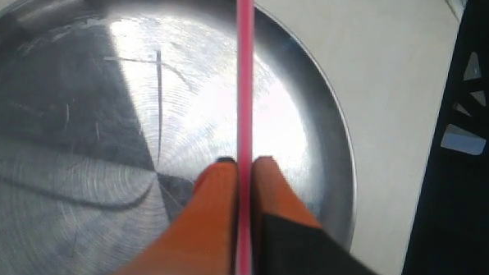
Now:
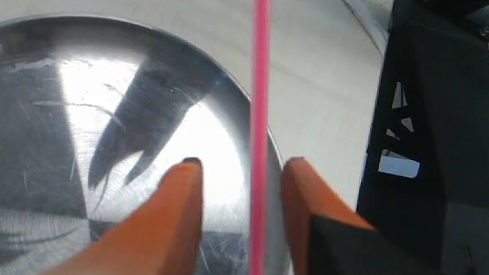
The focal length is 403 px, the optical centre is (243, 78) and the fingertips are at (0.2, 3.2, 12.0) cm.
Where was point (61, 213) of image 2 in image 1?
[131, 164]
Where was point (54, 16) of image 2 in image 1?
out of view
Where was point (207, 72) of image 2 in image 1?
[274, 35]
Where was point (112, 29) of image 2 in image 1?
out of view
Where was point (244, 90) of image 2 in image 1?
[312, 56]
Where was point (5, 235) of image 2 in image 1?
[80, 181]
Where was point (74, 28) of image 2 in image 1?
out of view
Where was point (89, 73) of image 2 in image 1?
[156, 31]
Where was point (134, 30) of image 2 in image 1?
out of view
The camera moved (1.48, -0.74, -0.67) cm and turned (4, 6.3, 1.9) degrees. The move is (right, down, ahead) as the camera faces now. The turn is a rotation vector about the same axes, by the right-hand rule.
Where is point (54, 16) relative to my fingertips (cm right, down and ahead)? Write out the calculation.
In image 1: out of view, so can't triangulate
Depth by eye ≈ 25.6 cm
Right of the camera ≈ -11.8 cm
Down from the camera ≈ -3.9 cm
Offset = (right, down, depth) − fingertips = (-11.8, -3.9, 25.6) − (0.2, 3.2, 12.0) = (-12.0, -7.1, 13.6) cm
Would closing now pinch that exact spot? no
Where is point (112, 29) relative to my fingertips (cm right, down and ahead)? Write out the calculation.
In image 1: out of view, so can't triangulate
Depth by eye ≈ 27.5 cm
Right of the camera ≈ -8.8 cm
Down from the camera ≈ -3.4 cm
Offset = (right, down, depth) − fingertips = (-8.8, -3.4, 27.5) − (0.2, 3.2, 12.0) = (-9.0, -6.6, 15.5) cm
Would closing now pinch that exact spot? no
